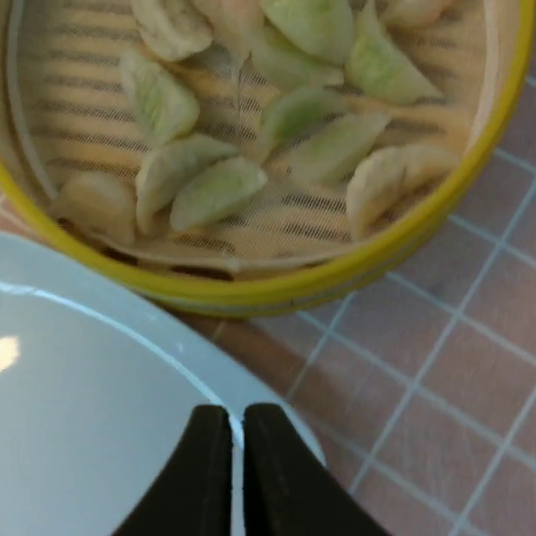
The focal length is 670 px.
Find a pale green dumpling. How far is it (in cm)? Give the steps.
Location: (381, 71)
Edges: (353, 85), (400, 51)
Apparent span = √((400 − 353)² + (85 − 51)²) = 58 px
True span ≈ 2.6 cm
Distance from the camera = focal length × true span / apparent span = 670 × 2.6 / 58 = 30.0 cm
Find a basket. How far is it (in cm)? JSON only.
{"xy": [57, 106], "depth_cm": 35.0}
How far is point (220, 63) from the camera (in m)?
0.329
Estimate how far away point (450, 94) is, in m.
0.303
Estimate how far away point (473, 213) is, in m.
0.338
